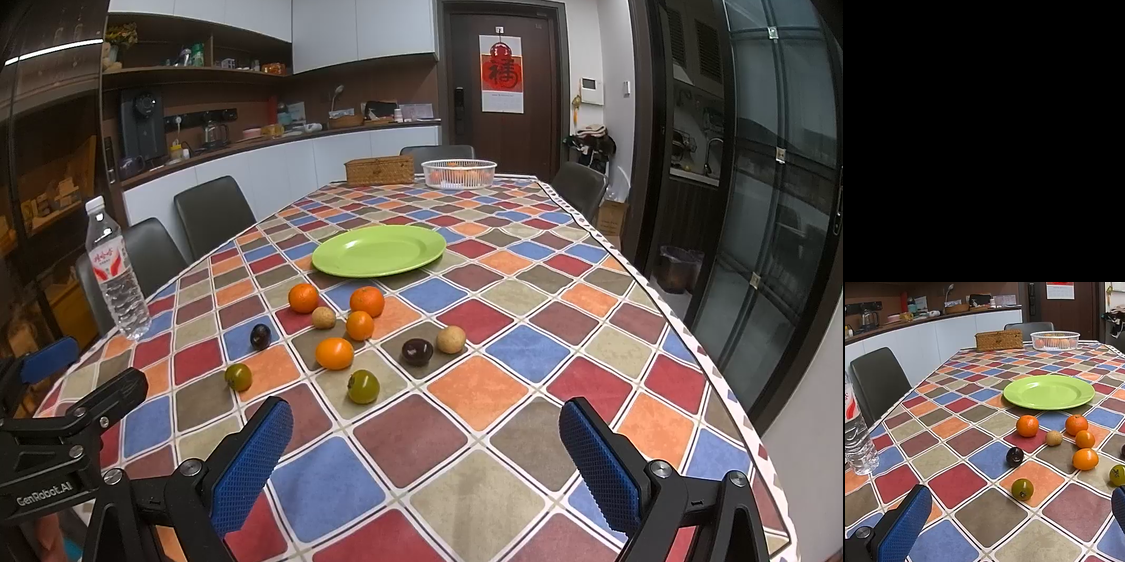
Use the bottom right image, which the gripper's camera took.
Q1. Which is the more faraway one, the spot at <859, 316> or the green plate at <1049, 392>?
A) the green plate at <1049, 392> B) the spot at <859, 316>
A1. B)

Q2. Can you tell how far the spot at <984, 289> is from the camera?
A) 72.9 centimeters B) 207.2 centimeters C) 122.9 centimeters D) 43.2 centimeters
A2. B)

Q3. Which is the far one, the spot at <954, 297> or the spot at <960, 539>?
A) the spot at <960, 539> B) the spot at <954, 297>
A3. B)

